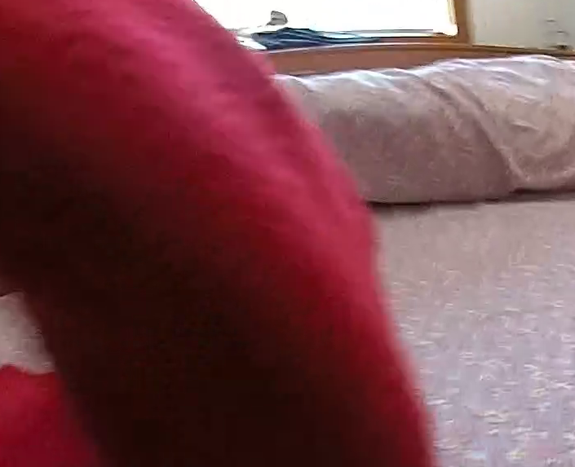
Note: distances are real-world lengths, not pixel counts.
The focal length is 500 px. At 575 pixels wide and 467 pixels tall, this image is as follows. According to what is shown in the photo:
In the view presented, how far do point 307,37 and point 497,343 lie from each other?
225.1 cm

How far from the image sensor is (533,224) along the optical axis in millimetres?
487

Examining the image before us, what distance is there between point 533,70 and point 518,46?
2.123m

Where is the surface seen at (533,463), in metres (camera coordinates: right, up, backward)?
(0.107, -0.092, -0.178)

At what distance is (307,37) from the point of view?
2286 millimetres

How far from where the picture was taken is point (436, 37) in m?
2.438

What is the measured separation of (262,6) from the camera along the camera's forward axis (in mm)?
2604

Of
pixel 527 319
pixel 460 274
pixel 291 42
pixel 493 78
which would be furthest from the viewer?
pixel 291 42

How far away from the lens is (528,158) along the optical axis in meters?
0.574

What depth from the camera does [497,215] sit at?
52.2 centimetres

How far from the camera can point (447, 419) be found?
21.5 cm

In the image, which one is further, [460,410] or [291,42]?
[291,42]

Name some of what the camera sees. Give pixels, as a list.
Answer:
- garment (139, 282)

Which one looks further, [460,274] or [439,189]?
[439,189]

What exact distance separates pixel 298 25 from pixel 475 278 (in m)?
2.543

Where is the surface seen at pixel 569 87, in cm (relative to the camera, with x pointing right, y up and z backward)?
(40.9, 23.8, -63.8)

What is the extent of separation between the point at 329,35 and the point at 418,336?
2.277 metres

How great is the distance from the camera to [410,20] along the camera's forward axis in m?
2.545
